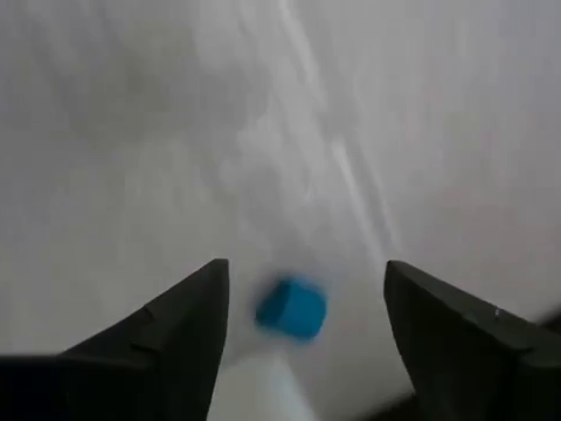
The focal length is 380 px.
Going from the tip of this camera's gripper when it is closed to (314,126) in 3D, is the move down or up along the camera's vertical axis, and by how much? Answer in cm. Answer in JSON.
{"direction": "up", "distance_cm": 6.3}

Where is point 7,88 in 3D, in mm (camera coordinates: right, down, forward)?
(-117, -52, 158)

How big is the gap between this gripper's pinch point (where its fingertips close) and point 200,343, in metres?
0.043

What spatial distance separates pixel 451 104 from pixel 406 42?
4.8cm

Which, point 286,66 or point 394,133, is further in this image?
point 394,133

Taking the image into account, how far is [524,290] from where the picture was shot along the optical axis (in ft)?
1.008

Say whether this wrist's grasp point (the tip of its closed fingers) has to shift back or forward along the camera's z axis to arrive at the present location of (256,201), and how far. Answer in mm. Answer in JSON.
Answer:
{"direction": "forward", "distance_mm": 103}

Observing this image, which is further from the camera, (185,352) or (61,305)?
(61,305)

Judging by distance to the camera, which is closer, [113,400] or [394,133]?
[113,400]

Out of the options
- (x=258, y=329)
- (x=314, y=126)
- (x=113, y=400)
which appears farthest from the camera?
(x=258, y=329)

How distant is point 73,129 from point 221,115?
69mm

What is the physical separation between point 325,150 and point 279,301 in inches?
3.73

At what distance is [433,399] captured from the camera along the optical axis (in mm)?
89

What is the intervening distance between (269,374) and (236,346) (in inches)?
1.52

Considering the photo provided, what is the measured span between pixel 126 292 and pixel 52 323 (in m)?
0.044

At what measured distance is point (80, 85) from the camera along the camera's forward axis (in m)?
0.166

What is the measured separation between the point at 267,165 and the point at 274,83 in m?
0.042

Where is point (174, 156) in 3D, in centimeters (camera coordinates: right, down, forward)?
(-5.3, -2.7, 18.9)

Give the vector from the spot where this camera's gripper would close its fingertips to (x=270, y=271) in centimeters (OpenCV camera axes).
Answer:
(-1.4, 1.9, 12.4)

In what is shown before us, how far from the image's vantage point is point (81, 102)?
0.553 feet

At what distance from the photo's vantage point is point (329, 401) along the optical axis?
11.67 inches

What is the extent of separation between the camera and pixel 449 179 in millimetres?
243

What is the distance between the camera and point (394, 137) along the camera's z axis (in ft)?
0.721

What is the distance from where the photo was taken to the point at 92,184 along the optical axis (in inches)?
7.24

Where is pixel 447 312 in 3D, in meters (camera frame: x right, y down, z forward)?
(0.034, 0.021, 0.079)

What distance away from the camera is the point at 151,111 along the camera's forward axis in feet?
0.584

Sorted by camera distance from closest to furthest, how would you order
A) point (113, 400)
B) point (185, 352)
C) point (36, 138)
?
1. point (113, 400)
2. point (185, 352)
3. point (36, 138)
